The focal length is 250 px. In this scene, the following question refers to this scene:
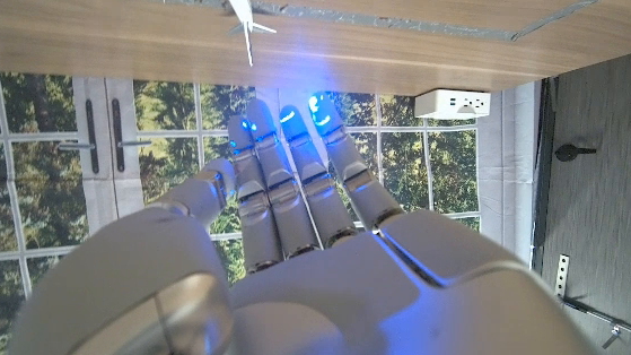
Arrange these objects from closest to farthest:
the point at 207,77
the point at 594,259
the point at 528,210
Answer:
the point at 207,77, the point at 528,210, the point at 594,259

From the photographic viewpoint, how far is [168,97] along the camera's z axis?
0.467 metres

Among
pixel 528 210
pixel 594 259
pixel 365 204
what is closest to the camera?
pixel 365 204

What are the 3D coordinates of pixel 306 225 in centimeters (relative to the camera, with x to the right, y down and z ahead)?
(-0.4, 2.0, 11.2)

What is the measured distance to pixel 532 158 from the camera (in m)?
0.607

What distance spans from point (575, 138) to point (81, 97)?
5.863 ft

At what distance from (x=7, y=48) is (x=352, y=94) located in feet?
1.826

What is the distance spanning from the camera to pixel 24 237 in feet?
1.357

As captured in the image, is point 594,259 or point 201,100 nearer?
point 201,100

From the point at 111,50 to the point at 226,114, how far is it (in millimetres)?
198

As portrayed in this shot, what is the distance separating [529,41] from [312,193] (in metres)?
0.402

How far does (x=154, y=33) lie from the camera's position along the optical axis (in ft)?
0.973

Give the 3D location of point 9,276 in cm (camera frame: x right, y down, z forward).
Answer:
(-55.8, 16.5, 41.0)

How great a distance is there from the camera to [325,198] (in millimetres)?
117

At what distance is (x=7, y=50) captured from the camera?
32.2 cm

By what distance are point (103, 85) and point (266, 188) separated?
19.95 inches

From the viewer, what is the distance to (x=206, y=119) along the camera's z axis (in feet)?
1.597

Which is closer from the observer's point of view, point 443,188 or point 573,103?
point 443,188

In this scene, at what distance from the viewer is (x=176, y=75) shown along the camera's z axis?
0.432 meters

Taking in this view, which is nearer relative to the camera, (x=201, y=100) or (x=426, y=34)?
(x=426, y=34)

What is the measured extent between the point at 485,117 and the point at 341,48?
1.494 ft

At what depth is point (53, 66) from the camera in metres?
0.380

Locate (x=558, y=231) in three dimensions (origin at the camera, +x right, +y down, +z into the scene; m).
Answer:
(1.175, 0.244, 1.324)
